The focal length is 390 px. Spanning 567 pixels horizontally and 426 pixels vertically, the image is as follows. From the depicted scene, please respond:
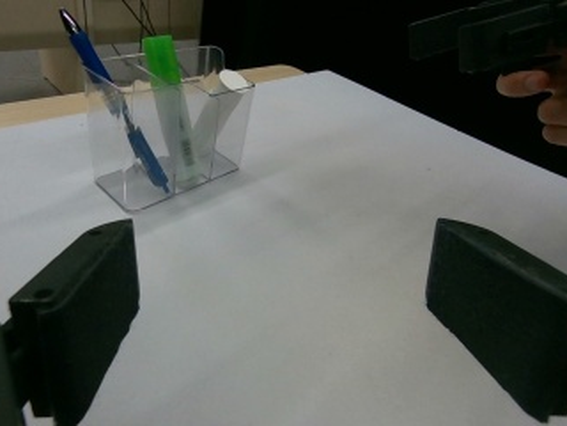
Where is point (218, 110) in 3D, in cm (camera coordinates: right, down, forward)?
(-5.3, -8.3, 30.9)

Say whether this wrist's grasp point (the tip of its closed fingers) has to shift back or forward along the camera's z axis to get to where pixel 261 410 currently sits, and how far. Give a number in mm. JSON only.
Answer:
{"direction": "forward", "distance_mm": 87}

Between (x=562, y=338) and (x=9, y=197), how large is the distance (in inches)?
13.23

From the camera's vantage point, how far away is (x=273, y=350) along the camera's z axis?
23.1 centimetres

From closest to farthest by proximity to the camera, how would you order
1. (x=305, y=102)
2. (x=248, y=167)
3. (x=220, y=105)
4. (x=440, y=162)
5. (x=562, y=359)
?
(x=562, y=359), (x=220, y=105), (x=248, y=167), (x=440, y=162), (x=305, y=102)

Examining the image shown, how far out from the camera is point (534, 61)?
0.253m

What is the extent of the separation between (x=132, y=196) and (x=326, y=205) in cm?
17.4

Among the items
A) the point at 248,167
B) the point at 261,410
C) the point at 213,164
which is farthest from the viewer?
the point at 248,167

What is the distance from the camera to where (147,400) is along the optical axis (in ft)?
0.625

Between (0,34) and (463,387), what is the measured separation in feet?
5.556

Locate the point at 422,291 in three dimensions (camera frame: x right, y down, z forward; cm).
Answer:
(10.4, 5.9, 29.8)

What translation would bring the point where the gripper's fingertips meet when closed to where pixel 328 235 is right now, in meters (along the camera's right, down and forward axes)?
(0.037, 0.011, 0.215)

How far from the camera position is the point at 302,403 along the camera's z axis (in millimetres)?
209

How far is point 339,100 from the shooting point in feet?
1.920

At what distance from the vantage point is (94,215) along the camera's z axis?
0.286 metres

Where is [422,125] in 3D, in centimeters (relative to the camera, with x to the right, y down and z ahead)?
(20.0, -12.7, 57.3)

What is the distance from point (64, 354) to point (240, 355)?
173 millimetres

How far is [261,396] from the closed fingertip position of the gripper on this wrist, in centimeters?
13.1

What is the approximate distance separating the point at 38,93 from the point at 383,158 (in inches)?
76.02

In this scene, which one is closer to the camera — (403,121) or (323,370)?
(323,370)

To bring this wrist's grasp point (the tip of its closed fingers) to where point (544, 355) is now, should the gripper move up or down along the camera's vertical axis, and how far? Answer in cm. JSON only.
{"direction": "down", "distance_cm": 1.8}

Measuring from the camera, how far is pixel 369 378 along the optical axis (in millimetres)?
230

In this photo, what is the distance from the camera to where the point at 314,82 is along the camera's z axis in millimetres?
631

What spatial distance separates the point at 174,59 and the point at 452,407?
306 millimetres

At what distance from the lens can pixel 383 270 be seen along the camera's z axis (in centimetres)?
30.9

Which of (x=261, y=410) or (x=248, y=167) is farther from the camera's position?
(x=248, y=167)

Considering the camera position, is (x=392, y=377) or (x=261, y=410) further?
(x=392, y=377)
